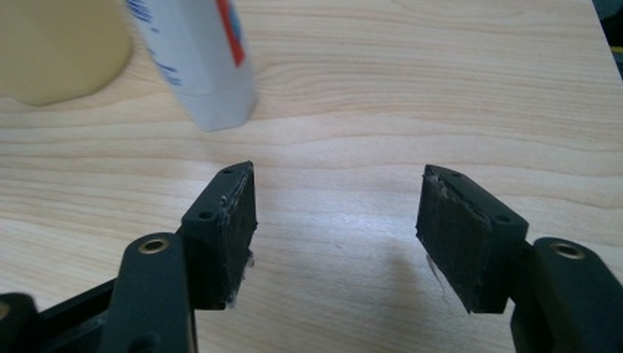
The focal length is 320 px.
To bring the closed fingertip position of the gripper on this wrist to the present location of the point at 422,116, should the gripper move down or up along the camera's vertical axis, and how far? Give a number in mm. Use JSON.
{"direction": "up", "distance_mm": 35}

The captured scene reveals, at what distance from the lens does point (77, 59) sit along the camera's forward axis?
152mm

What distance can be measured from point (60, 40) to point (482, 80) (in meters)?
0.201

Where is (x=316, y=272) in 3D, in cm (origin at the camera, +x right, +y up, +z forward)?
(0.2, -3.5, 11.6)

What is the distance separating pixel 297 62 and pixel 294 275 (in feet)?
0.373

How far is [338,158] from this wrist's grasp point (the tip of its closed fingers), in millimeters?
33

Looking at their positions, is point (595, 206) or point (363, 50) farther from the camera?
point (363, 50)

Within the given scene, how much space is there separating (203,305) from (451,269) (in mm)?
62

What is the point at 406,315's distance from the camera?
0.108 meters

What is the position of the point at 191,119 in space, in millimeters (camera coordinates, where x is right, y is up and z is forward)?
(-58, 28, 157)

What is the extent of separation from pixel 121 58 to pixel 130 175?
0.246 feet

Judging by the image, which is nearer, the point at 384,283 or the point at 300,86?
the point at 384,283

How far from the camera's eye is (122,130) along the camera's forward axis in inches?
6.11

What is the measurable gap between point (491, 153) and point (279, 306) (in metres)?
0.109

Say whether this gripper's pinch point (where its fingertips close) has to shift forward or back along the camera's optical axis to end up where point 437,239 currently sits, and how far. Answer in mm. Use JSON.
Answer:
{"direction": "back", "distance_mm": 23}

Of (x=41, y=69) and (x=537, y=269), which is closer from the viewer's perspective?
(x=537, y=269)

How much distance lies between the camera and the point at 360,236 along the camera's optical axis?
123mm

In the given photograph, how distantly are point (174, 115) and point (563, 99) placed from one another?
19.0cm

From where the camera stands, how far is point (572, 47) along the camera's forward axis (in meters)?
0.171

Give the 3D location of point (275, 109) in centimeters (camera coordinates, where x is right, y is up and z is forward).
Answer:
(-1.7, 3.3, 15.7)

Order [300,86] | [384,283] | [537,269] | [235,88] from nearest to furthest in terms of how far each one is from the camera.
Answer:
1. [537,269]
2. [384,283]
3. [235,88]
4. [300,86]

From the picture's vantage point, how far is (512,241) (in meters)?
0.068

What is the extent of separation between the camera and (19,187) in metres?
0.141

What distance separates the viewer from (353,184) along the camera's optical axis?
0.441 ft

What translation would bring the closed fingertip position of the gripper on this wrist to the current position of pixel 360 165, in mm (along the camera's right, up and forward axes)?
(13, 11, 26)

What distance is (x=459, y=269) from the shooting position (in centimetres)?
7.9

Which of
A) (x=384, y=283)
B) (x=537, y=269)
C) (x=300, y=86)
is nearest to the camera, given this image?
(x=537, y=269)
